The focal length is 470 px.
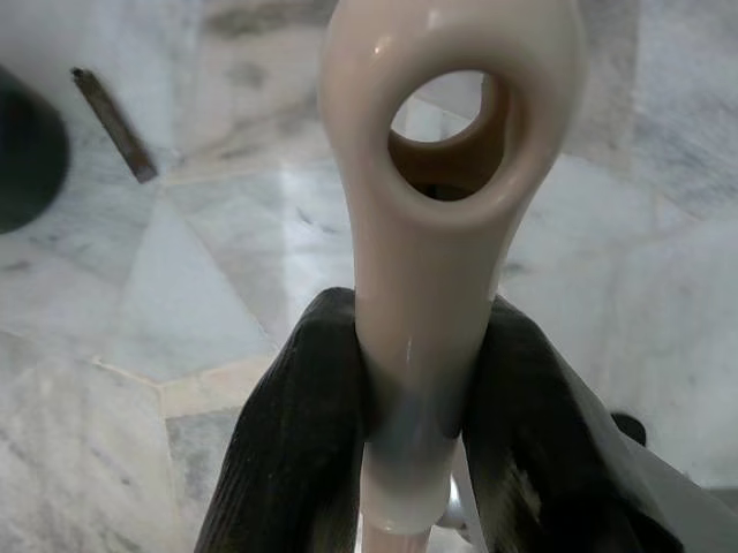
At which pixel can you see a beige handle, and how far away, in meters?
(444, 128), 0.684 meters

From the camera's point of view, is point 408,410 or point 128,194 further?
point 128,194

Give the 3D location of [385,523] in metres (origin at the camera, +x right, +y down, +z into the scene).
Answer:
(0.003, 0.054, 0.102)

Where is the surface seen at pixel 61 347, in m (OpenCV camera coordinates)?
(-0.479, 0.110, 0.720)

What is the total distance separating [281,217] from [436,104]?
280 mm

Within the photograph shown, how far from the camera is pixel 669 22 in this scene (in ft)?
2.299

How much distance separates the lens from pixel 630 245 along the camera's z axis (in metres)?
0.672

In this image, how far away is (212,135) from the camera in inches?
28.23

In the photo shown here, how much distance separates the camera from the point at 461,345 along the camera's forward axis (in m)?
0.070

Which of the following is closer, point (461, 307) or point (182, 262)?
point (461, 307)

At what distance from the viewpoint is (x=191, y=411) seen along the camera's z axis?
0.710 metres

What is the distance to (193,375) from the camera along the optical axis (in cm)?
71.1

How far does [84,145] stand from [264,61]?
317mm

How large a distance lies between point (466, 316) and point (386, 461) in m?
0.037

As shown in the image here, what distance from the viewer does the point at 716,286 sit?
0.672 metres

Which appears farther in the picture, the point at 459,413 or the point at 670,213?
the point at 670,213

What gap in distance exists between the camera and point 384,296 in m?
0.065

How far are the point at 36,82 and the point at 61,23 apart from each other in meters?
0.107
